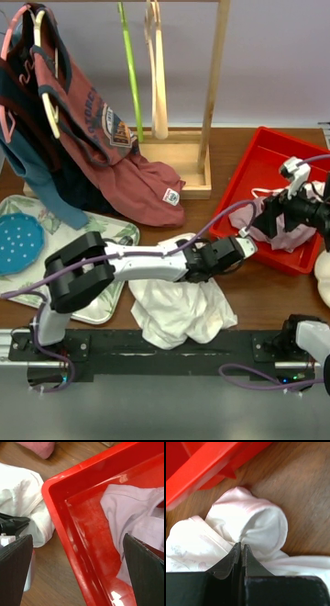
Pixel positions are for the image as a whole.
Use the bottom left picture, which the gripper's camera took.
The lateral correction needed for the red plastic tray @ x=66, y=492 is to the left.
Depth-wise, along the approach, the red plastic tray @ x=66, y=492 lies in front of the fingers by 16.0cm.
